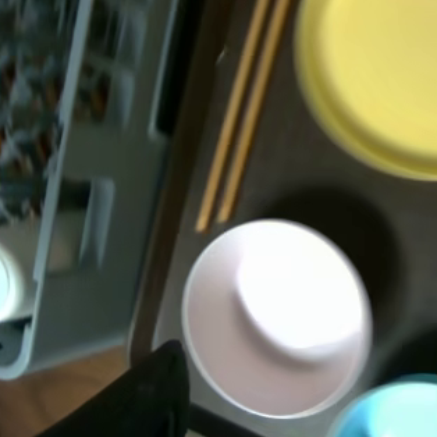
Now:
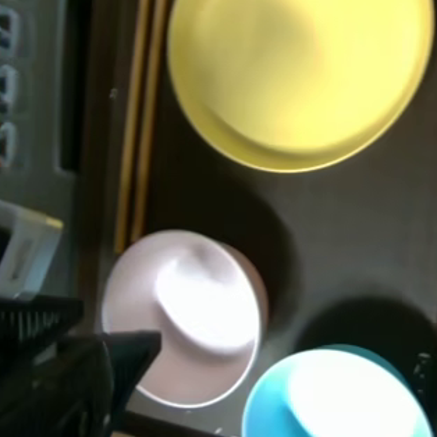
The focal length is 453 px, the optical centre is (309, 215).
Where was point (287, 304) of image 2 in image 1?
[385, 319]
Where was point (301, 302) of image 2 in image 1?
[401, 320]
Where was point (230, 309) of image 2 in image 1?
[318, 314]
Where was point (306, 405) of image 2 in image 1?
[388, 432]
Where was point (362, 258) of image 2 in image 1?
out of view
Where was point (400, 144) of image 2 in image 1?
out of view
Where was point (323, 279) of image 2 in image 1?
[431, 300]
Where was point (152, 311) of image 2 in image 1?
[231, 301]
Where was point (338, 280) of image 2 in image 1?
out of view
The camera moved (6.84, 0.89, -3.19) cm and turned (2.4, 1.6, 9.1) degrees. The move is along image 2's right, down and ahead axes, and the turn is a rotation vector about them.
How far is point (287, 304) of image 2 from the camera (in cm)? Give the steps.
Match in image 1: (385, 319)
Lens distortion: small
With the camera's turn undone = (385, 319) rotated by (-2.4, -1.6, -9.1) degrees = (390, 326)
Shift in x = 390 − 287 = 103 px
Pixels from centre = 390 − 309 = 81 px
Depth = (focal length × move right − pixels from centre × move ahead) ÷ shift = (453 × 6.84 − 81 × (-3.19)) ÷ 103 = (3098.52 − (-258.39)) ÷ 103 = 3356.91 ÷ 103 = 32.6 cm
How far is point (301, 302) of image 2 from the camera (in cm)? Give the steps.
Match in image 1: (401, 320)
Lens distortion: small
With the camera's turn undone = (401, 320) rotated by (-2.4, -1.6, -9.1) degrees = (406, 324)
Shift in x = 406 − 301 = 105 px
Pixels from centre = 406 − 309 = 97 px
Depth = (focal length × move right − pixels from centre × move ahead) ÷ shift = (453 × 6.84 − 97 × (-3.19)) ÷ 105 = (3098.52 − (-309.43)) ÷ 105 = 3407.95 ÷ 105 = 32.5 cm
